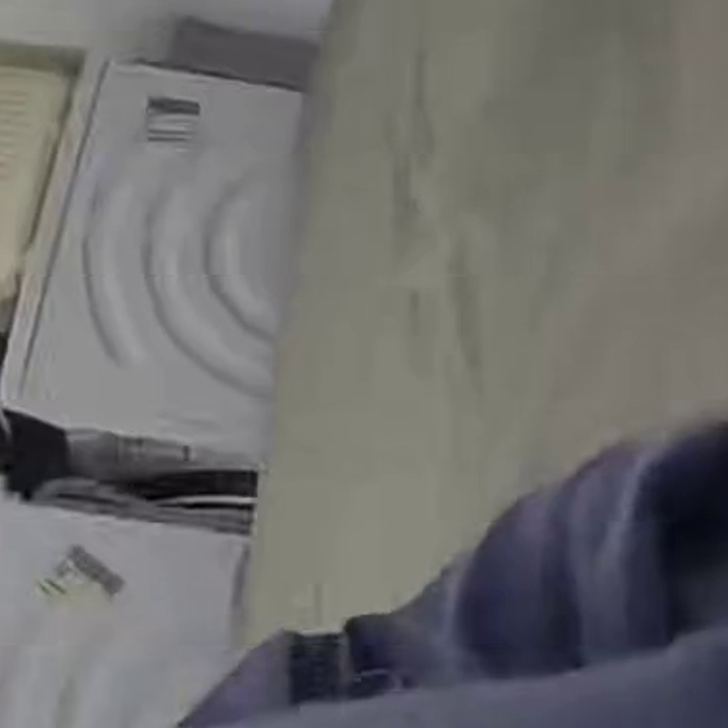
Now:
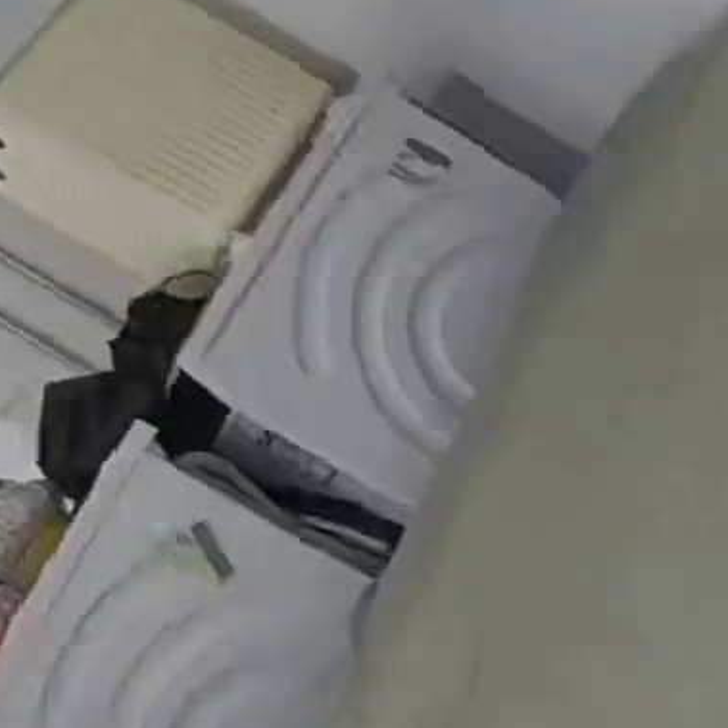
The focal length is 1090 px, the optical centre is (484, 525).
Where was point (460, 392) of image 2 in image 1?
[269, 324]
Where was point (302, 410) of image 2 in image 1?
[131, 401]
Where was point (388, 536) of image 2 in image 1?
[249, 488]
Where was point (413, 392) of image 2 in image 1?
[231, 341]
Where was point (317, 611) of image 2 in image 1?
[209, 589]
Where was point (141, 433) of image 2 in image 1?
out of view
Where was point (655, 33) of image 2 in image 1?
out of view
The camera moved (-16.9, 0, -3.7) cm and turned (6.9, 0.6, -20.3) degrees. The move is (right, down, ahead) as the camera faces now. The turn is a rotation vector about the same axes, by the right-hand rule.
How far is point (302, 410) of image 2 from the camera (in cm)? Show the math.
Match in image 1: (131, 401)
Lens distortion: too large to triangulate
Depth ≈ 135.4 cm
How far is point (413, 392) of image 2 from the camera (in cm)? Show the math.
Match in image 1: (231, 341)
Lens distortion: small
Without the rotation = (231, 341) rotated by (-6.9, -0.6, 20.3) degrees = (279, 394)
Parallax in x = 279 - 413 = -134 px
Pixels from centre = 279 - 484 = -205 px
Depth = (focal length * move right - pixels from centre * move ahead) / parallax = (1090 * (-16.9) - (-205) * (-3.7)) / (-134) = (-18421 - 758.5) / (-134) = -19179.5 / (-134) = 143.1 cm
